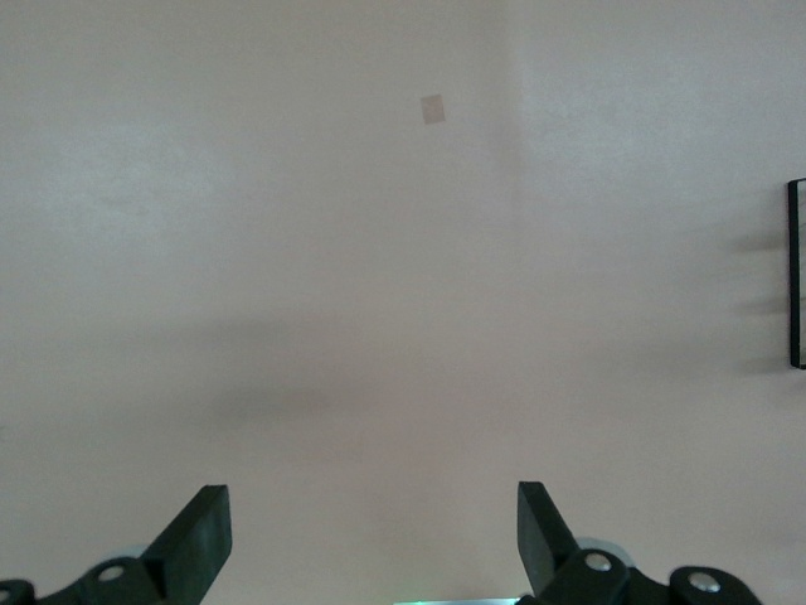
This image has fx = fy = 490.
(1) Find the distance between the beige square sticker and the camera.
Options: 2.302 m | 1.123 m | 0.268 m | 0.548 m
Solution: 0.548 m
